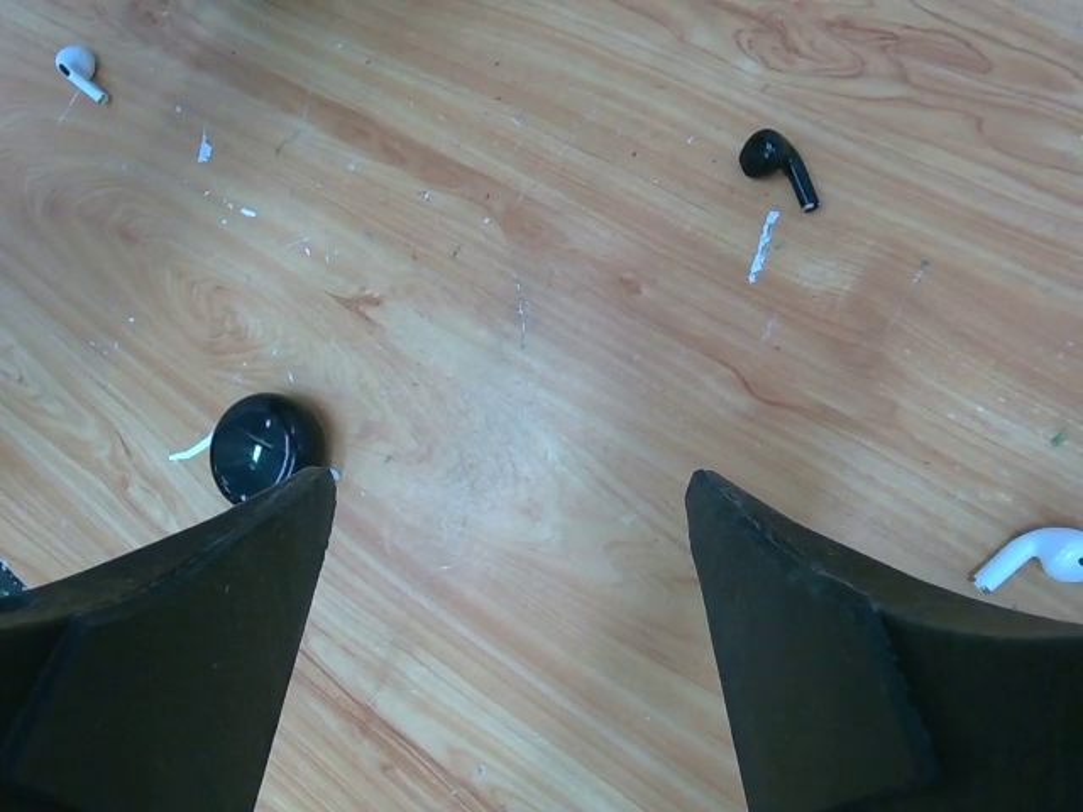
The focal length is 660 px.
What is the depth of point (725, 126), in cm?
23.5
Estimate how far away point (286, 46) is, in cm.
29.4
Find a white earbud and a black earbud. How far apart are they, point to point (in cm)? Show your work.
White earbud: at (1055, 545), depth: about 19.1 cm
Black earbud: at (769, 153), depth: about 22.1 cm
Gap across the image: about 14.6 cm
Depth gap = 22.1 - 19.1 = 3.0 cm
Straight-line distance = sqrt(gap across the image^2 + depth gap^2) = sqrt(14.6^2 + 3.0^2) = 14.9 cm
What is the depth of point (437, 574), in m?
0.254
